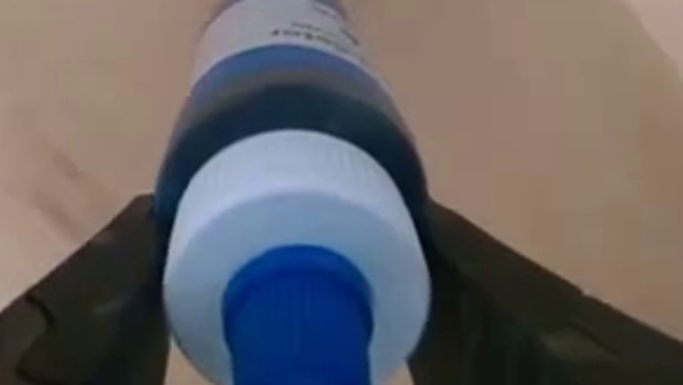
### So how far away from us is the spot at pixel (x=191, y=219) in this picture? Reply in plain English.
The distance between the camera and the spot at pixel (x=191, y=219) comes out to 83 mm.

### How far does the spot at pixel (x=526, y=186) lie from the point of view of this shot? Reply in plain English.
The camera is separated from the spot at pixel (x=526, y=186) by 217 mm.

### How far is the spot at pixel (x=19, y=116) from me, looking through this camera? Reply in plain English.
The depth of the spot at pixel (x=19, y=116) is 203 mm.

### Please report the distance between the lens and the spot at pixel (x=489, y=149). Reply in plain English.
From the lens, the spot at pixel (x=489, y=149) is about 211 mm away.

### What's the straight distance from the spot at pixel (x=526, y=186) over to the spot at pixel (x=637, y=360)? Reply in plain English.
Between the spot at pixel (x=526, y=186) and the spot at pixel (x=637, y=360), the distance is 152 mm.

### Where along the depth axis is the spot at pixel (x=637, y=360), counting from the camera? Reply in plain English.
The spot at pixel (x=637, y=360) appears at a camera distance of 68 mm.

